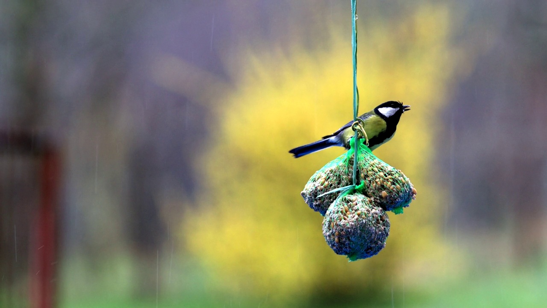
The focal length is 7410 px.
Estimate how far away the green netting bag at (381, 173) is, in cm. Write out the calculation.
Endpoints: (358, 150), (415, 199)
Real span ≈ 6.9 cm
Span in pixels = sqrt((415 - 358)^2 + (199 - 150)^2) = 75 px
Distance = focal length * real span / span in pixels = 7410 * 6.9 / 75 = 681.7 cm
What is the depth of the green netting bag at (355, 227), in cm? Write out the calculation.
Endpoints: (355, 192), (355, 260)
Real span ≈ 6.3 cm
Span in pixels = 260 - 192 = 68 px
Distance = focal length * real span / span in pixels = 7410 * 6.3 / 68 = 686.5 cm
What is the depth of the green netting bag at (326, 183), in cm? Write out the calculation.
Endpoints: (352, 154), (307, 205)
Real span ≈ 6.4 cm
Span in pixels = sqrt((352 - 307)^2 + (205 - 154)^2) = 68 px
Distance = focal length * real span / span in pixels = 7410 * 6.4 / 68 = 697.4 cm
